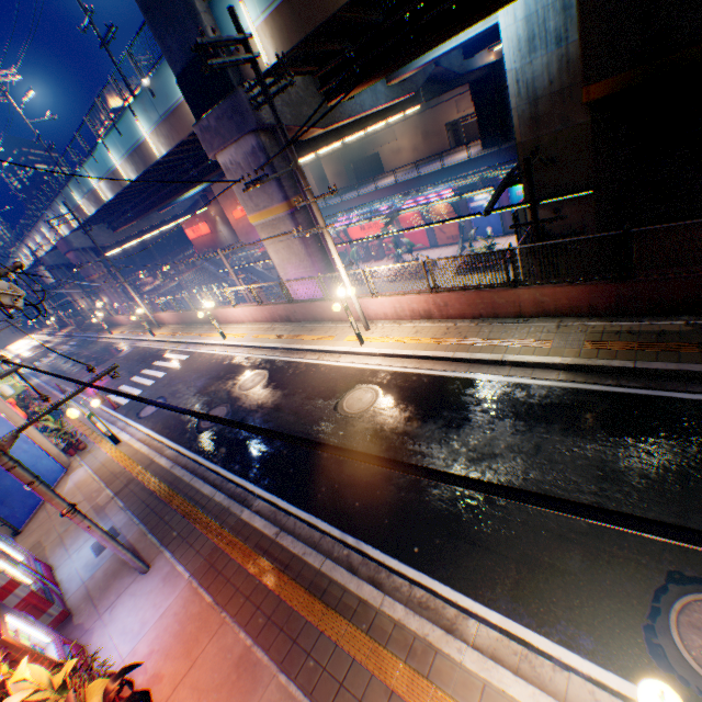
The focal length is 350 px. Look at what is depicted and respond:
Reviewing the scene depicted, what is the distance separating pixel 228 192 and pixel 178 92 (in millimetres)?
32780

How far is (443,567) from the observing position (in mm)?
5922

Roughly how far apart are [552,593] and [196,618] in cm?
624

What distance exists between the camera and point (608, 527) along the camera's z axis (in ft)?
18.0

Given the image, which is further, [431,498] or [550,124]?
[550,124]

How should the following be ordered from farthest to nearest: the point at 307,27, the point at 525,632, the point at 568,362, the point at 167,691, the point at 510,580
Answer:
the point at 307,27 > the point at 568,362 > the point at 167,691 > the point at 510,580 > the point at 525,632

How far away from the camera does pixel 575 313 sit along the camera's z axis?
9.46 m

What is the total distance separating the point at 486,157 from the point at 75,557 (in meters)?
34.5

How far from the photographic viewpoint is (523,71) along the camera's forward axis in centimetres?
1552

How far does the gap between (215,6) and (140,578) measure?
17738mm

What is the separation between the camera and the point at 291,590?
6.38 metres

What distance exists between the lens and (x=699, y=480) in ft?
18.1

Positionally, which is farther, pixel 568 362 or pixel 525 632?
pixel 568 362

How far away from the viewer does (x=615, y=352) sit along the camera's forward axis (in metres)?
8.02

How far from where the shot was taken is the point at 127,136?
64.6ft

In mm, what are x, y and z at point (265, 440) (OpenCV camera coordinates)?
(-2609, 2744, 10773)

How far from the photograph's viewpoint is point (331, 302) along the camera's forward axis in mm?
14914

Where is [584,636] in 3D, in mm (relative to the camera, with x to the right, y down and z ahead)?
(3051, 3740, 4594)

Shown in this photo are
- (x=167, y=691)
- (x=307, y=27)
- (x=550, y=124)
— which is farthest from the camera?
(x=550, y=124)

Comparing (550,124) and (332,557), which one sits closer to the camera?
(332,557)

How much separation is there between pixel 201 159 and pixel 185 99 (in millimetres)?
8589

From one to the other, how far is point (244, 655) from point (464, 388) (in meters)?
7.14

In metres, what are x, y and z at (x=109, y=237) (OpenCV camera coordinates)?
(-25.30, -11.88, 36.72)
